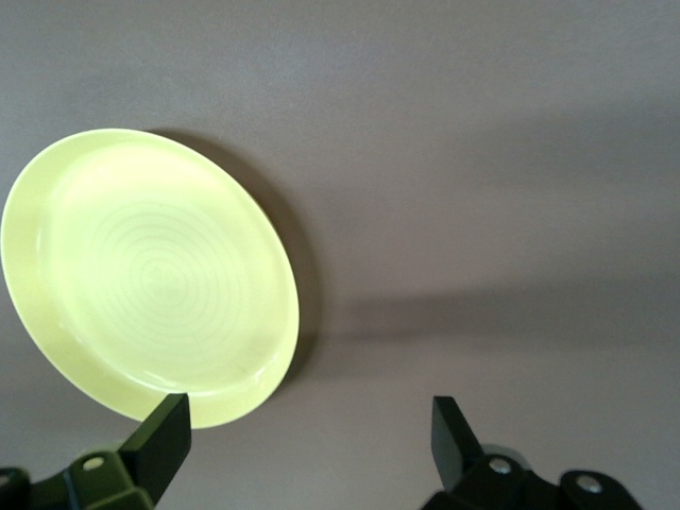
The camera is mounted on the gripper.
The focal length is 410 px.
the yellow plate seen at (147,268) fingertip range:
14.3 cm
